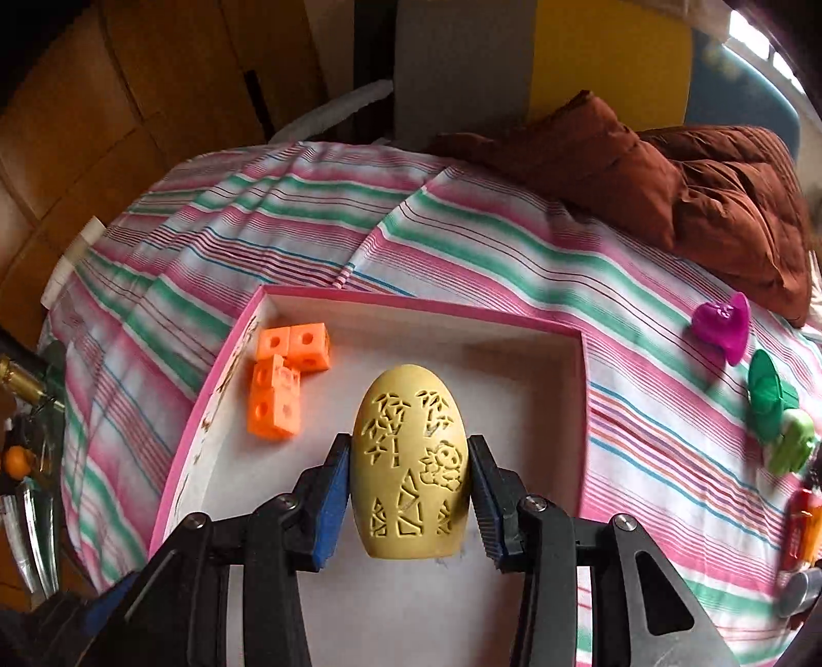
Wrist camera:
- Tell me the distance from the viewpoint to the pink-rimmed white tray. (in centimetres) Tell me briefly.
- Roughly 16.2 cm from the viewpoint.
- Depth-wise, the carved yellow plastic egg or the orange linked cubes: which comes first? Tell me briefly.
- The carved yellow plastic egg.
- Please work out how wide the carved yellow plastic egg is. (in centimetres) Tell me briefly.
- Looks like 4.0 cm.
